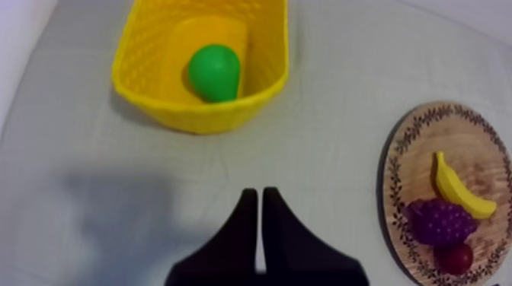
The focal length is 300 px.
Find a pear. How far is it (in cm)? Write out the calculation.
Location: (214, 71)
Endpoints: (188, 73), (240, 73)
Size in the image = 240 - 188 = 52 px
Physical size ~ 6.8 cm
Distance from the camera = focal length * physical size / size in the image = 300 * 6.8 / 52 = 39.2 cm
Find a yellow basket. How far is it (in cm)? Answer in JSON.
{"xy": [200, 122], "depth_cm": 32.3}
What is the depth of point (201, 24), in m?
0.429
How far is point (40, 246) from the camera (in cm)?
32.5
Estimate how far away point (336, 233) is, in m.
0.373
